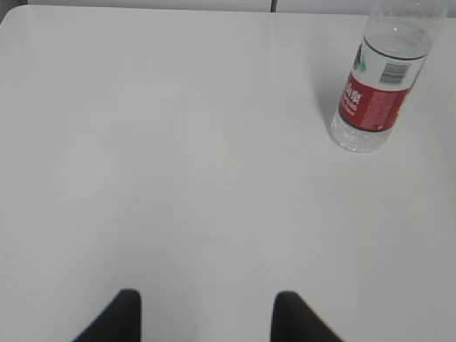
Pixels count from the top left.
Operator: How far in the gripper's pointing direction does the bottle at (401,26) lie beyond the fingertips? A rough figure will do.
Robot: 29 cm or so.
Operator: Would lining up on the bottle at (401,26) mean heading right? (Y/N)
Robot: Y.
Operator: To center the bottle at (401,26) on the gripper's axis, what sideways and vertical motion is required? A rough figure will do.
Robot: Go 16 cm to the right and 7 cm up.
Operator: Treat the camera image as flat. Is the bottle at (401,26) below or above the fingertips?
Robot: In the camera image, the bottle at (401,26) is above the fingertips.
